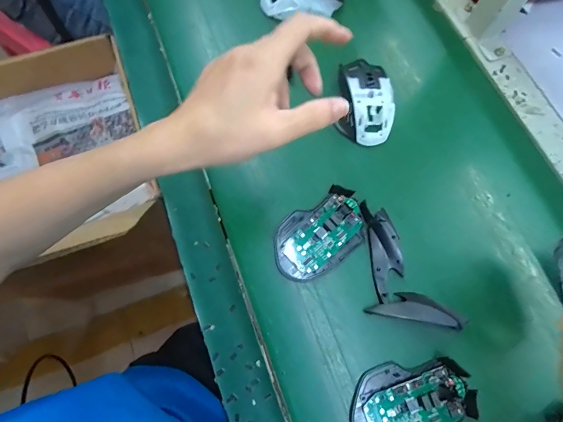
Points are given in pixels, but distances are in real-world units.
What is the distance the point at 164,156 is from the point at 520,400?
1.395 ft

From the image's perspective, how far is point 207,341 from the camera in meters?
0.320

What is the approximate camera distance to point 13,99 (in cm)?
66.0

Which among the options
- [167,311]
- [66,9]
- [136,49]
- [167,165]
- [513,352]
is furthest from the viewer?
[167,311]

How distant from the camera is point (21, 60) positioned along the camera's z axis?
60.2cm

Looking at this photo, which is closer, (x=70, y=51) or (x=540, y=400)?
(x=540, y=400)

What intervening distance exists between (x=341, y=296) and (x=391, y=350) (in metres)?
0.070

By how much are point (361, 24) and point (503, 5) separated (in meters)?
0.284

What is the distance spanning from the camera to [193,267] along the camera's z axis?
342mm

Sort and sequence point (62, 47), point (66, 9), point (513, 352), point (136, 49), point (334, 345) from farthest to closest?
point (66, 9), point (62, 47), point (136, 49), point (513, 352), point (334, 345)

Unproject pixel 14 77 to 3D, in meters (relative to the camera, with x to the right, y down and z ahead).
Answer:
(-0.522, -0.262, 0.622)

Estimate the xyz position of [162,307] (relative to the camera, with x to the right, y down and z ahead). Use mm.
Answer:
(-385, 313, 1029)

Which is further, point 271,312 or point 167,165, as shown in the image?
point 271,312

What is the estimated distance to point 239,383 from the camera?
0.308 meters

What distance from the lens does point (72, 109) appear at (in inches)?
26.11

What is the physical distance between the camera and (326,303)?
0.333 meters

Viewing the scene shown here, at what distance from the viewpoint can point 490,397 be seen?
36.0 centimetres

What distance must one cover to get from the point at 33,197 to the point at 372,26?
0.629m

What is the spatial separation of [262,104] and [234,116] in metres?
0.019

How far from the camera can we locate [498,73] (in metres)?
0.433

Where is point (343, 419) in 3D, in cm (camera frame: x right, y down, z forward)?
(5.9, 19.9, 30.4)

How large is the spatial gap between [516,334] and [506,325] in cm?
1.2

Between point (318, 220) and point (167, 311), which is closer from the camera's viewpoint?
point (318, 220)
